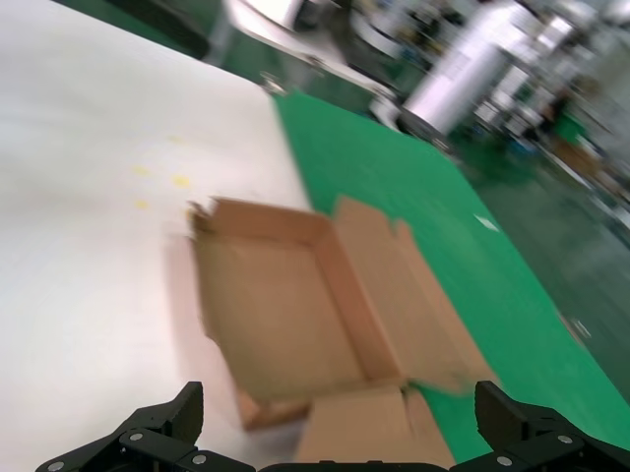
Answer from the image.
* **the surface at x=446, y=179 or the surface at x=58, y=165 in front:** the surface at x=58, y=165
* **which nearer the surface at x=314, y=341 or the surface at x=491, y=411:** the surface at x=491, y=411
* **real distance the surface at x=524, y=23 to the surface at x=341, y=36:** 1652 millimeters
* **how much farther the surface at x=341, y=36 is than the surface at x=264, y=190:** 776 millimeters
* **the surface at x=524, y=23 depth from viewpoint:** 2355 millimeters
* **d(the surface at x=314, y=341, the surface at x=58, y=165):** 355 millimeters
